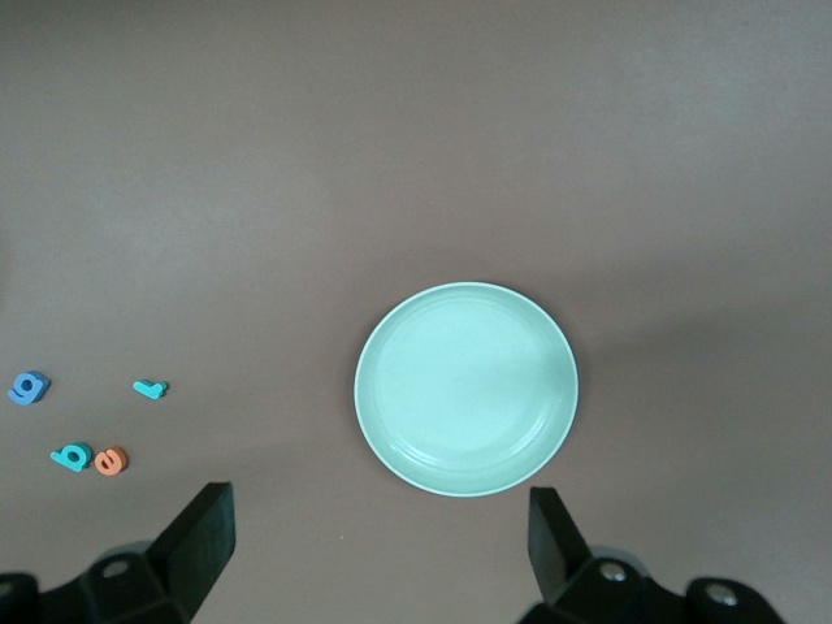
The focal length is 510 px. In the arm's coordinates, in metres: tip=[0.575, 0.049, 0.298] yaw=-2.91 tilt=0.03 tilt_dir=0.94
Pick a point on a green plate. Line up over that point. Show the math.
Green plate: pixel (467, 386)
Where the gripper would land: (411, 336)
Error right in the picture ~ 0.050 m
Error up in the picture ~ -0.048 m
Picture right, in the arm's axes = (cos(yaw), sin(yaw)) = (cos(-2.91), sin(-2.91)) = (-0.973, -0.230)
Picture up, in the arm's axes = (-sin(yaw), cos(yaw)) = (0.230, -0.973)
Move = error right * picture right + error up * picture up = 0.050 * (-0.973, -0.230) + (-0.048) * (0.230, -0.973) = (-0.060, 0.035) m
New position = tip + move = (0.575, 0.049) + (-0.060, 0.035) = (0.515, 0.084) m
Distance to move = sqrt((-0.060)**2 + 0.035**2) = 0.069 m
Lined up before moving (within 0.02 m)? 0.069 >= 0.02, so no
